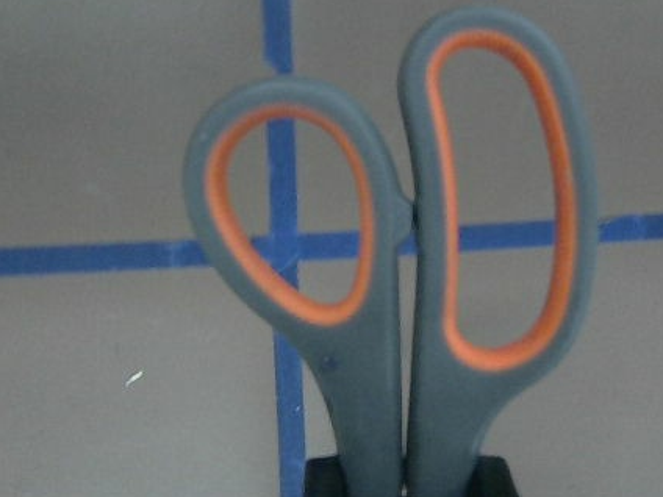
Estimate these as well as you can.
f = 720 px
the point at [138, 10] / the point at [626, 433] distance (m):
0.240
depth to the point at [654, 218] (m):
0.271
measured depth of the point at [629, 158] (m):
0.267
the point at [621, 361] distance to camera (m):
0.277
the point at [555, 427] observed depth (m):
0.278
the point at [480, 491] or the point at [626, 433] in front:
point at [480, 491]
